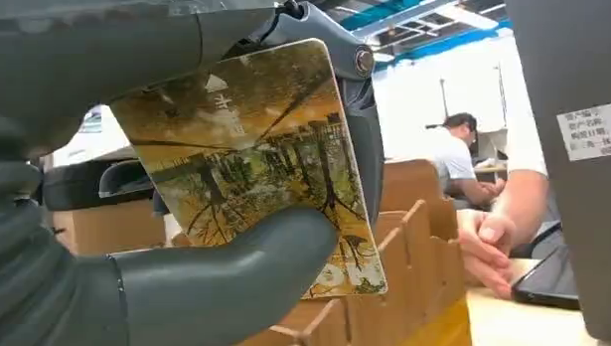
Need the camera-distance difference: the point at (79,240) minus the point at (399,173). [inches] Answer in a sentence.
The front-to-back separation from the point at (399,173) back to the point at (79,240) is 30.3 inches.

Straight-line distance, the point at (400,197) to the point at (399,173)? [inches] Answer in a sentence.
The real-world distance between the point at (400,197) and the point at (399,173) is approximately 0.7 inches.

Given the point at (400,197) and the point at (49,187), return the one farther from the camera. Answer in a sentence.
Of the point at (400,197) and the point at (49,187), the more remote from the camera is the point at (49,187).

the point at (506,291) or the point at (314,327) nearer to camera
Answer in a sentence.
Of the point at (506,291) and the point at (314,327), the one in front from the camera's view is the point at (314,327).

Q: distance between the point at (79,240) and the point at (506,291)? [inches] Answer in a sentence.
A string stretched from the point at (79,240) to the point at (506,291) would measure 38.4 inches.

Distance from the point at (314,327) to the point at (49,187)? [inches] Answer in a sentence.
The distance of the point at (49,187) from the point at (314,327) is about 47.2 inches.

